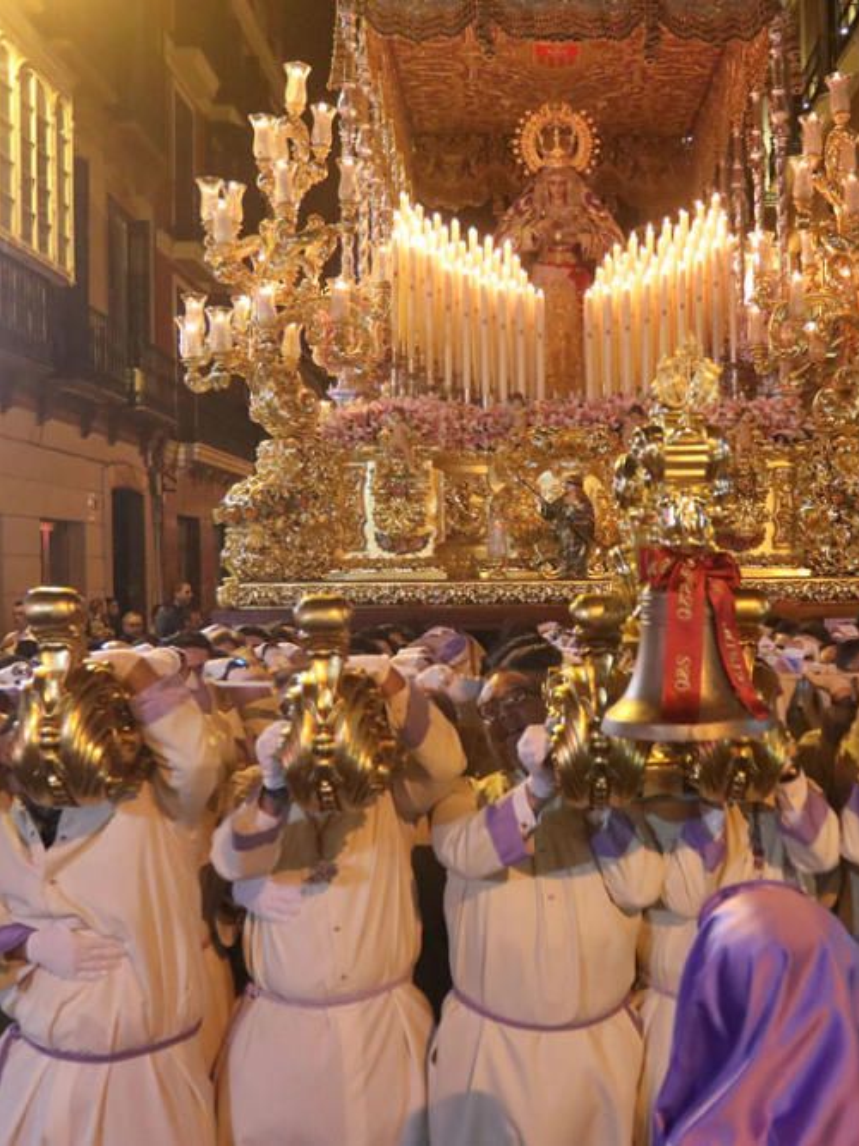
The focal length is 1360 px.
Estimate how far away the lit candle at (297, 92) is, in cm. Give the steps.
Edges: (297, 61), (297, 116)
True size ~ 30.5 cm
Size in the image = 116 - 61 = 55 px
Depth = focal length * true size / size in the image = 1360 * 30.5 / 55 = 754.2 cm
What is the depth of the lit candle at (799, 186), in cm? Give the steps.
Edges: (801, 158), (799, 210)
True size ~ 29.7 cm
Size in the image = sqrt((801 - 799)**2 + (210 - 158)**2) = 52 px
Depth = focal length * true size / size in the image = 1360 * 29.7 / 52 = 776.8 cm
